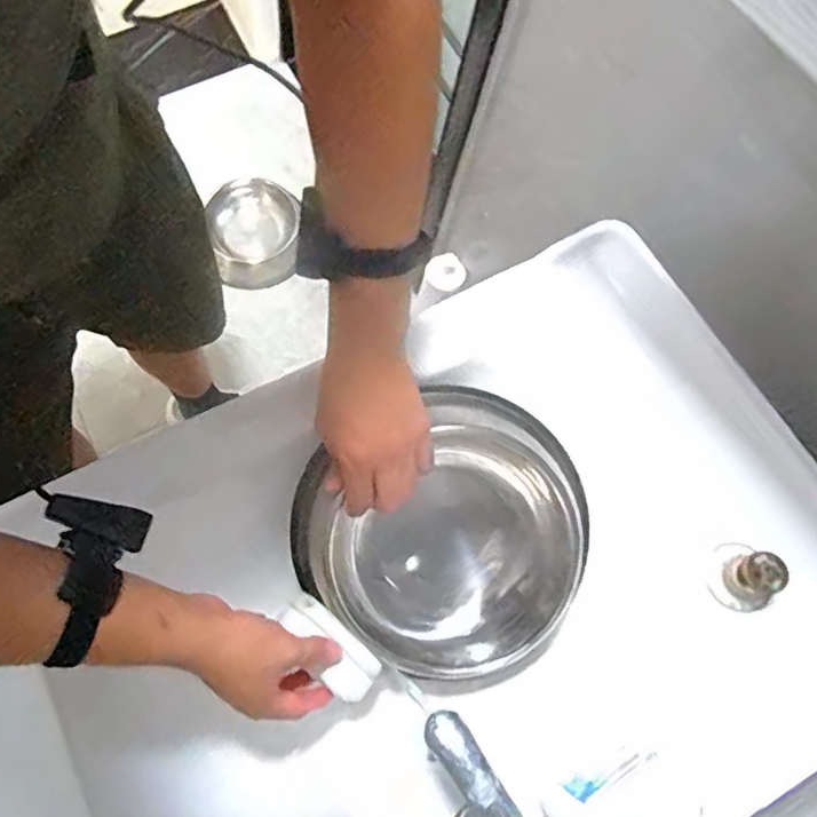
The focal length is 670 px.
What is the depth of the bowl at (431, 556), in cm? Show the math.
Edge pixels: (290, 531), (590, 531)
Physical size ≈ 26.7 cm
Size in the image = 590 - 290 = 300 px
Depth = focal length · physical size / size in the image = 670 · 26.7 / 300 = 59.6 cm
